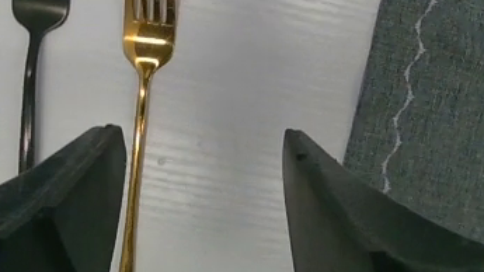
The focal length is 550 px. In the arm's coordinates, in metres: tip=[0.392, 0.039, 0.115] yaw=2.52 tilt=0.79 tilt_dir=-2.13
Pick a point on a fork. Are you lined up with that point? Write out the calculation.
Fork: pixel (148, 39)
Going straight down, the gripper lands at: (225, 89)
Gap right in the image: about -0.035 m
Gap up in the image: about 0.023 m
Image right, in the arm's axes = (cos(yaw), sin(yaw)) = (cos(2.52), sin(2.52)) = (-0.813, 0.582)
Image up, in the arm's axes = (-sin(yaw), cos(yaw)) = (-0.582, -0.813)
Move = gap right * image right + gap up * image up = -0.035 * (-0.813, 0.582) + 0.023 * (-0.582, -0.813) = (0.015, -0.039) m
New position = tip + move = (0.392, 0.039) + (0.015, -0.039) = (0.407, 0.000) m
Length of the move = sqrt(0.015^2 + (-0.039)^2) = 0.042 m
Lined up (within 0.02 m)? 0.042 >= 0.02, so no
